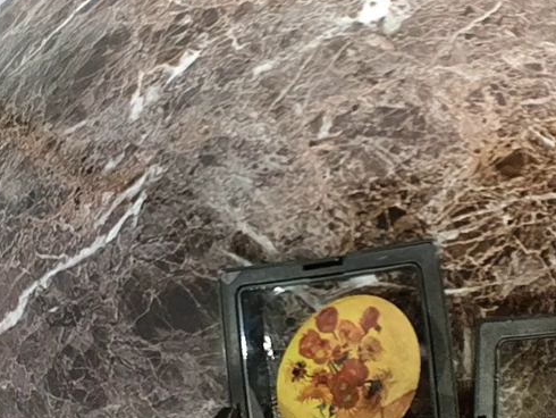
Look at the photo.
Give me the depth of the spot at column 56, row 233. No need to be exact. about 7 inches
Give me the depth of the spot at column 243, row 352. No need to be exact. about 5 inches
Give me the depth of the spot at column 210, row 176. No need to be exact. about 6 inches
Give me the depth of the spot at column 431, row 329. No need to be exact. about 4 inches
Give me the depth of the spot at column 104, row 243. No need to be exact. about 6 inches
